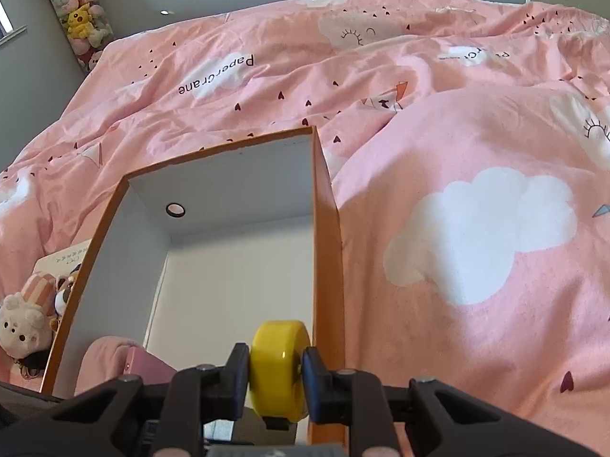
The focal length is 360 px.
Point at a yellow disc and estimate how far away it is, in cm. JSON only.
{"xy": [278, 368], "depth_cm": 12.3}
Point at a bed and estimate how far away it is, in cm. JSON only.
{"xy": [473, 245], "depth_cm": 21.4}
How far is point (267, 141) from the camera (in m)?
0.321
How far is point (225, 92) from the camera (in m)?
0.614
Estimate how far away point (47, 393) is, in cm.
22.6
